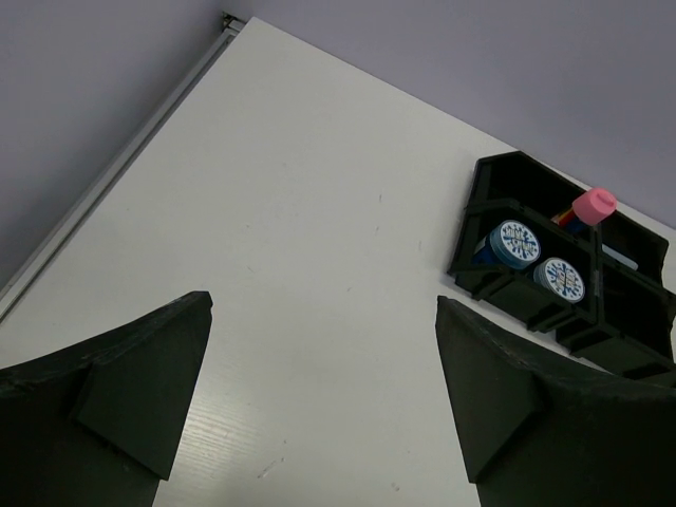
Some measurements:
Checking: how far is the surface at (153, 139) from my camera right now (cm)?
About 50.3 cm.
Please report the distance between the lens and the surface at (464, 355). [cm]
About 11.4 cm.
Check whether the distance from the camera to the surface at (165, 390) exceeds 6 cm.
Yes.
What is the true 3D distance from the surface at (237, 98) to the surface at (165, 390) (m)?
About 0.548 m.
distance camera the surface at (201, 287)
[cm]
About 43.4 cm.
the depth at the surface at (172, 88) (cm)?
About 57.3 cm.
